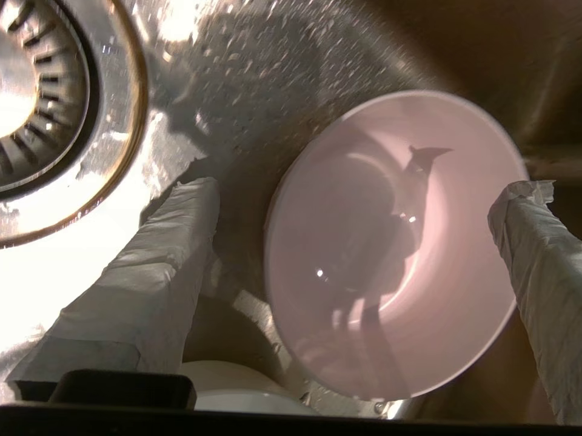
Guess how far the pale pink bowl at (393,243) is from the lens. Tell me briefly. Answer: About 8.0 inches from the camera.
Range to the surface at (142,87)? Tell me briefly. Answer: Looks like 6.3 inches.
How much is the distance from the surface at (49,237) to the pale pink bowl at (393,243)? Tell me briefly. Answer: Straight line: 6.0 inches.
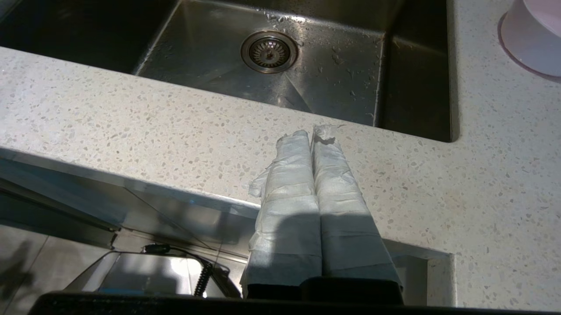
Guess how far the basin floor at (333,57) is from the lens. Tell me briefly. Answer: About 23.3 inches from the camera.
Range to the surface at (509,137)? Tell me briefly. Answer: Looks like 10.0 inches.
How much is the distance from the basin floor at (333,57) to the pink bowl at (532,35)? Tell me briefly. Answer: Straight line: 14.3 inches.
